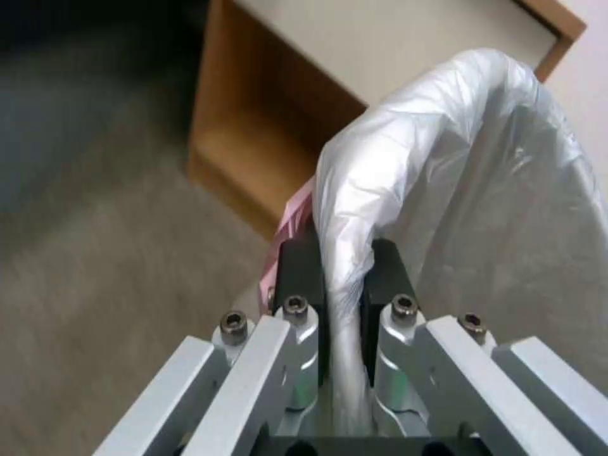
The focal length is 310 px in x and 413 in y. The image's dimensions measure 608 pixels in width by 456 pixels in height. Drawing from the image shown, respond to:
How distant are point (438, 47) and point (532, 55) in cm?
9.1

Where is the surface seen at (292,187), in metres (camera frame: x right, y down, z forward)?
(-0.024, -0.061, 0.611)

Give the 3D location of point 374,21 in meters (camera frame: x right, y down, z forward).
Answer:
(0.082, -0.181, 0.361)

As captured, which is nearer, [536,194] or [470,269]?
[536,194]

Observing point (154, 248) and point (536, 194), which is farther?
point (154, 248)

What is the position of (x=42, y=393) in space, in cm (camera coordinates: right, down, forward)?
(-29.8, 14.1, 34.8)

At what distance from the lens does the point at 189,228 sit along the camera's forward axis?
0.535 metres

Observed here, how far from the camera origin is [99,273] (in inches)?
17.22

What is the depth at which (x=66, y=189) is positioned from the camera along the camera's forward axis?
18.86 inches

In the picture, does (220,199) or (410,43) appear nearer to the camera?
(410,43)

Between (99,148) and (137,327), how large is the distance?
276 millimetres

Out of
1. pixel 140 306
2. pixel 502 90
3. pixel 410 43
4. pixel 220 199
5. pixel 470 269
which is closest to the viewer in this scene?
pixel 502 90

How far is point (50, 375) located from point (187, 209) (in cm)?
26.3

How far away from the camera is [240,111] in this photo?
66.4cm

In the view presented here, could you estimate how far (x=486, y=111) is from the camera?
4.94 inches

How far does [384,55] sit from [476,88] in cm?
28.5

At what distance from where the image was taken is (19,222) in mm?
426

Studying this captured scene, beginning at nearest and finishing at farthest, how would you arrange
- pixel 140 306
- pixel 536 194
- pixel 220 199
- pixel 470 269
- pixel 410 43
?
pixel 536 194
pixel 470 269
pixel 410 43
pixel 140 306
pixel 220 199

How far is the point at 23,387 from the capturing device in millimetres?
344

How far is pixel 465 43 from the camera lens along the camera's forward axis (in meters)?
0.334

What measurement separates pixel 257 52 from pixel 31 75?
0.356m

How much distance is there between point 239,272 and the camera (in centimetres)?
53.2

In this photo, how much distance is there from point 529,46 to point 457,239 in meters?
0.248
